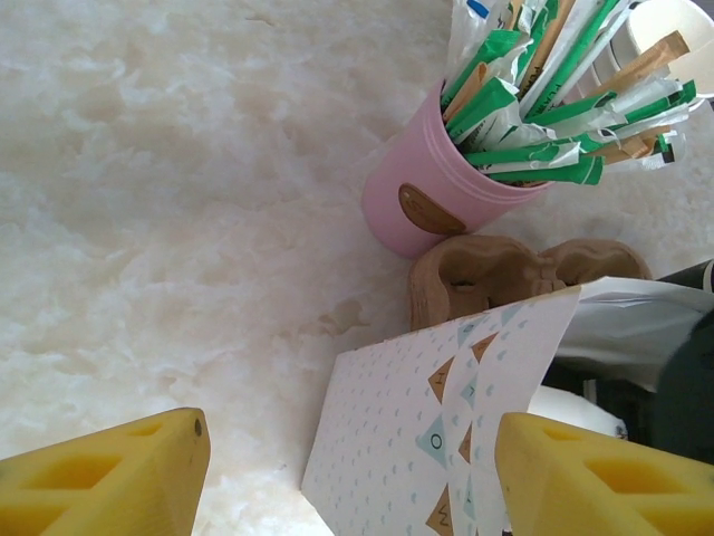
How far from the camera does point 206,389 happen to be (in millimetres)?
337

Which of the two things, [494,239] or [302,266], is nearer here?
[494,239]

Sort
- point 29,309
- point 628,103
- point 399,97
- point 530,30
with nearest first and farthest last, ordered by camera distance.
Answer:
1. point 530,30
2. point 628,103
3. point 29,309
4. point 399,97

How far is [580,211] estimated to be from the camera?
0.486m

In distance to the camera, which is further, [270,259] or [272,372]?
[270,259]

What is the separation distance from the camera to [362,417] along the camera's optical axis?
0.246 meters

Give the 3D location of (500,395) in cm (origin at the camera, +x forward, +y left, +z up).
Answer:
(12.5, -4.3, -3.6)

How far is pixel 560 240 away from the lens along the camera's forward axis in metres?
0.467

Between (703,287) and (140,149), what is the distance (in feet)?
1.636

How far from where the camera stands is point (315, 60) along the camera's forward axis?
0.442 metres

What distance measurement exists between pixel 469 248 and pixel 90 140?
321mm

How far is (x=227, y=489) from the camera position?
32.3cm

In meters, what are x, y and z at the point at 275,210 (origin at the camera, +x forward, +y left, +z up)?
(0.390, 0.066, 0.054)

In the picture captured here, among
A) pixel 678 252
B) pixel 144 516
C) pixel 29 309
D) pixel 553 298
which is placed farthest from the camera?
pixel 678 252

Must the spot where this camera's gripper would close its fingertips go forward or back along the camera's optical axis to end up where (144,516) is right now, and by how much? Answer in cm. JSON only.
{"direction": "back", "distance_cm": 2.6}

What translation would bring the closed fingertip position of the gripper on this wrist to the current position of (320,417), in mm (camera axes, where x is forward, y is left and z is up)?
(250, 23, -80)

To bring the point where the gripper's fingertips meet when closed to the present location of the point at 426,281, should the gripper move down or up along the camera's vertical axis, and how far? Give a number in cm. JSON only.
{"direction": "up", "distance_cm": 2.7}

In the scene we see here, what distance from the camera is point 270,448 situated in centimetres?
33.8

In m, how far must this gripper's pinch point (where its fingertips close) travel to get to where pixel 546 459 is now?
0.038

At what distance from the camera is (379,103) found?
1.477 feet

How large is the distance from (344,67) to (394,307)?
25.2cm

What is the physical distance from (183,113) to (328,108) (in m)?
0.136

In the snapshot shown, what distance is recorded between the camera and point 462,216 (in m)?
0.314

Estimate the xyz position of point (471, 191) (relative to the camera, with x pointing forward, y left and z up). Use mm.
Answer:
(285, -79, 52)

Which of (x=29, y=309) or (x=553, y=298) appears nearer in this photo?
(x=553, y=298)

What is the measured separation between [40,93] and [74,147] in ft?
0.184

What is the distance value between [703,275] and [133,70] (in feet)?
1.755
